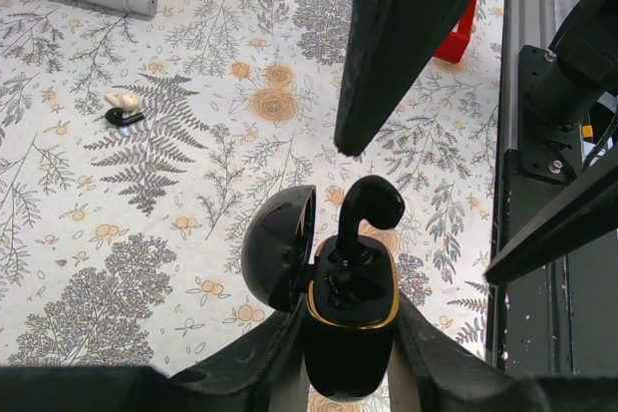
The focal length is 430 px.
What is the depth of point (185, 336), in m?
0.316
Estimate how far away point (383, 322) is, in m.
0.099
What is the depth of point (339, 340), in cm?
9.9
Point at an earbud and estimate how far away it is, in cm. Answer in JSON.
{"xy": [372, 204], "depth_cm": 13.0}
